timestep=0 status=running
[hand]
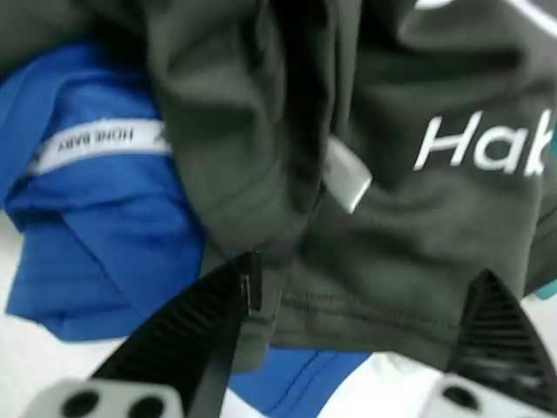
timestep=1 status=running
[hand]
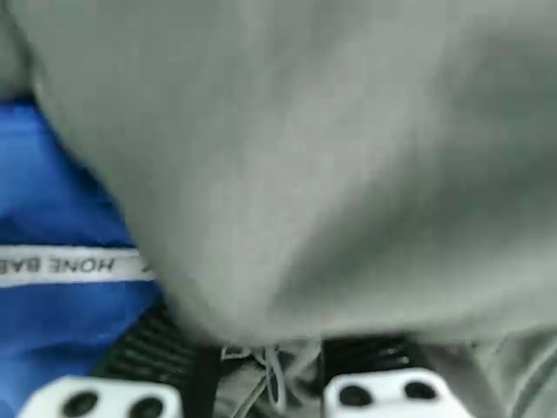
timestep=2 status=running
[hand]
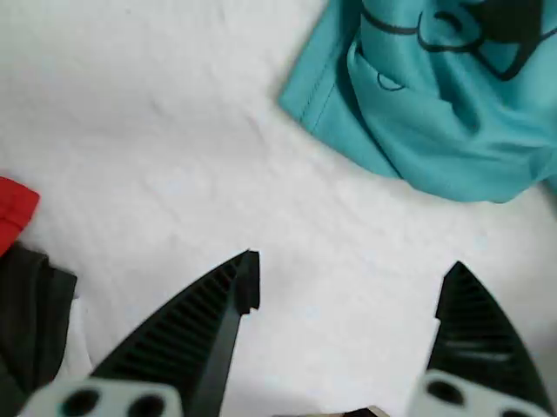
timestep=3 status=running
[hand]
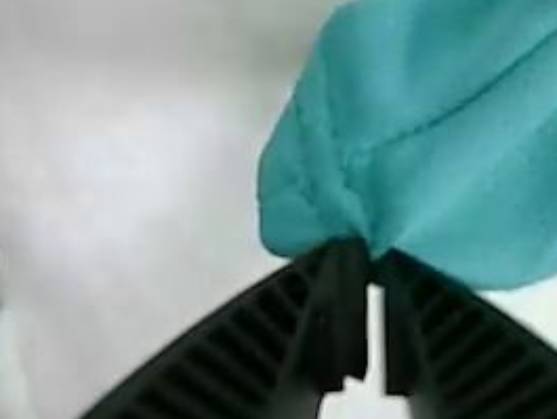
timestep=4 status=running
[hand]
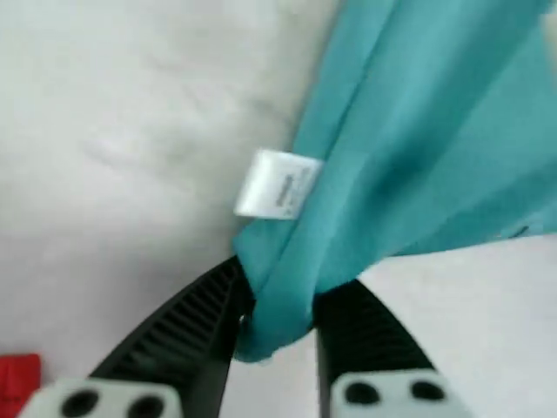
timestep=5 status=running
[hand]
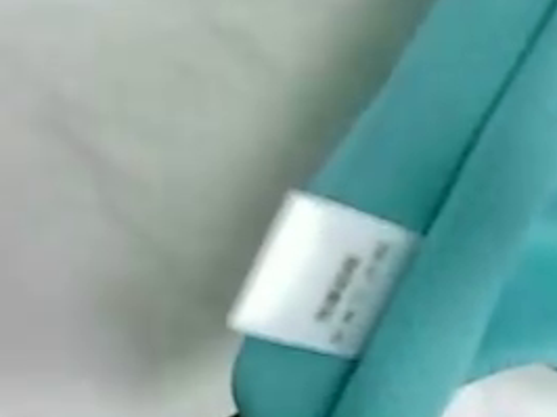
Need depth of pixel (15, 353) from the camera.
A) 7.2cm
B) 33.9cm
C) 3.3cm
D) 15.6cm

D) 15.6cm

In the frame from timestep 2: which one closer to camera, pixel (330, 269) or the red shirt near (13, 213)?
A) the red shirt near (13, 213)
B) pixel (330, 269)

A) the red shirt near (13, 213)

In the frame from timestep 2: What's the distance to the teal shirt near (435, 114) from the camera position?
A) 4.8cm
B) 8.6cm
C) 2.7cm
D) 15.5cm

D) 15.5cm

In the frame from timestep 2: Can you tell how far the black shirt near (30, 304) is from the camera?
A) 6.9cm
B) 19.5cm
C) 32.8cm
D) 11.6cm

B) 19.5cm

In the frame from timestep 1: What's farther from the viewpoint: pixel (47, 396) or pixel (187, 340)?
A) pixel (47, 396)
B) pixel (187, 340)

B) pixel (187, 340)

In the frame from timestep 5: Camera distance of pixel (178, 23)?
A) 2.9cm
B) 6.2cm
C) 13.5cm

C) 13.5cm

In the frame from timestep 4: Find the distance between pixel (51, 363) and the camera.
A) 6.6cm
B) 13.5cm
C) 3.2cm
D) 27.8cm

B) 13.5cm

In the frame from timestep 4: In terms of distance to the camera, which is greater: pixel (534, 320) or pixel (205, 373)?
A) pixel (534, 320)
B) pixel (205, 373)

A) pixel (534, 320)

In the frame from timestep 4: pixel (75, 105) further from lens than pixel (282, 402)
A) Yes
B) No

B) No

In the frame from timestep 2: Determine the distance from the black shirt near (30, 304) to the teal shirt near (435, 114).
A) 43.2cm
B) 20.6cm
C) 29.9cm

B) 20.6cm

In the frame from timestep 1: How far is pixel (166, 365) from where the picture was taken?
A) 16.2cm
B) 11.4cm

B) 11.4cm

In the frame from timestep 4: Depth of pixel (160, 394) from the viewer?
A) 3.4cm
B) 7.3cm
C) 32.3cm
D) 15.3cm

B) 7.3cm

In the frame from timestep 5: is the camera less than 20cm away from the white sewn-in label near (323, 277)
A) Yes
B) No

A) Yes

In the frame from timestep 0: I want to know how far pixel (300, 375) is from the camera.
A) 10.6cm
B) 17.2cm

B) 17.2cm

